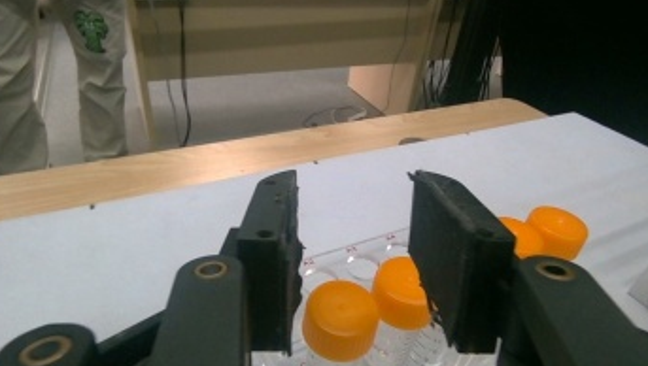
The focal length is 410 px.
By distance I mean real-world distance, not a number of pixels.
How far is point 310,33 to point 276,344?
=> 159.9 cm
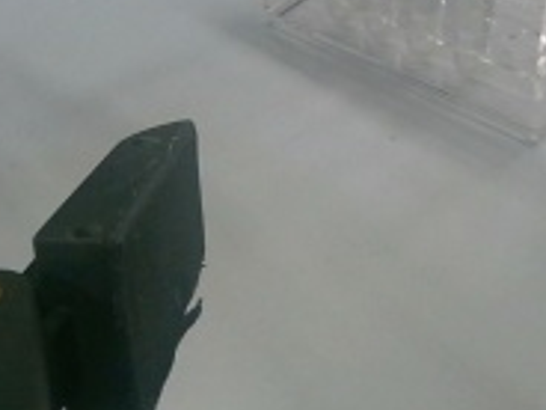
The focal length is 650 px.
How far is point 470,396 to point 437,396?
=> 0.9 cm
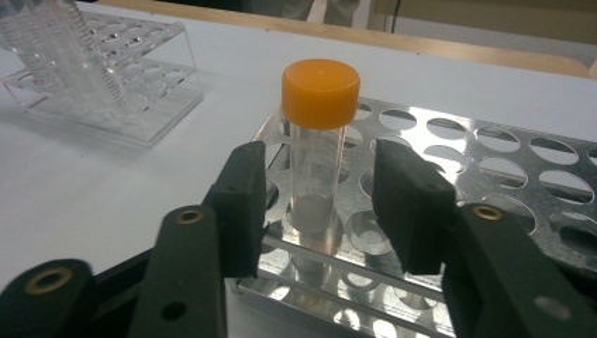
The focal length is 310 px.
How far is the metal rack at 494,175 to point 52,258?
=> 24.4 cm
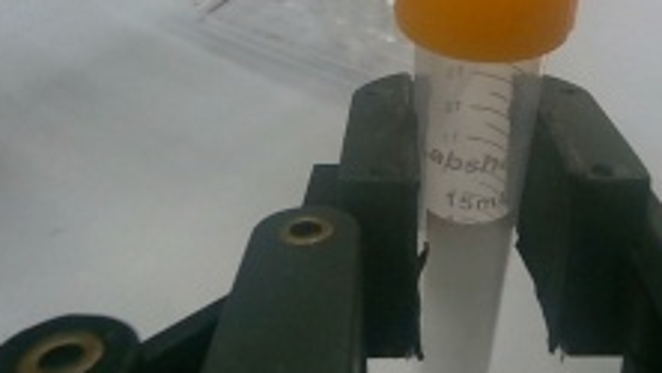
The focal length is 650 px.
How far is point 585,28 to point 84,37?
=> 26.6 cm
